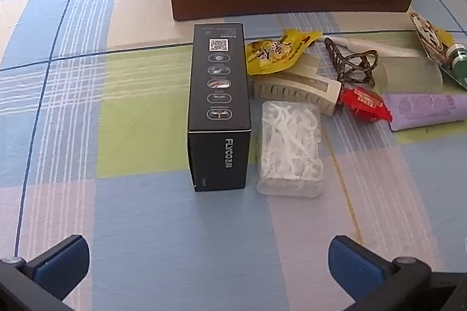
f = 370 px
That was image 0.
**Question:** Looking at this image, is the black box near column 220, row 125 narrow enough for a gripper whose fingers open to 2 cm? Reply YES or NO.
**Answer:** NO

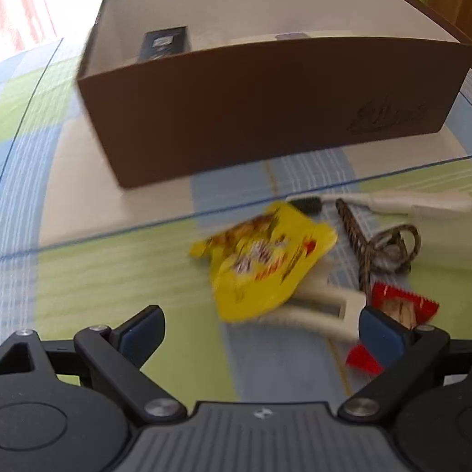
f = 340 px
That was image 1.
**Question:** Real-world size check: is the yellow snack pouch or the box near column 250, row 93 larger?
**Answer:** The box

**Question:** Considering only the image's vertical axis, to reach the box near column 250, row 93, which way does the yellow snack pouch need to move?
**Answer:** Up

